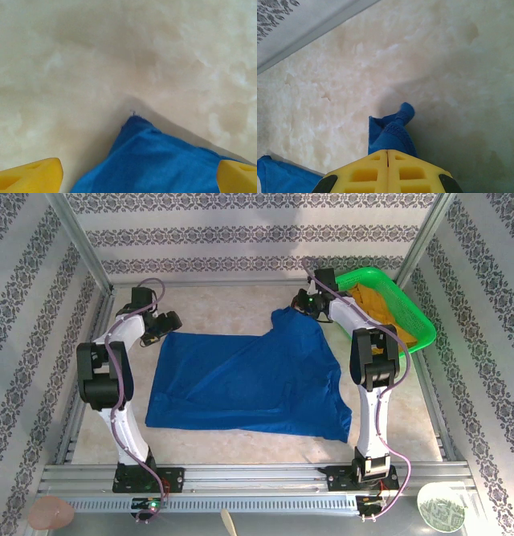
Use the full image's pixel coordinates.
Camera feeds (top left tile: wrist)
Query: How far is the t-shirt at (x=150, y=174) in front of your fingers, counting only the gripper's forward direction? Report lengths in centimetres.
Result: approx. 4.0 cm
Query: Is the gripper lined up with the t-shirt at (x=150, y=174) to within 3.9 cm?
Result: no
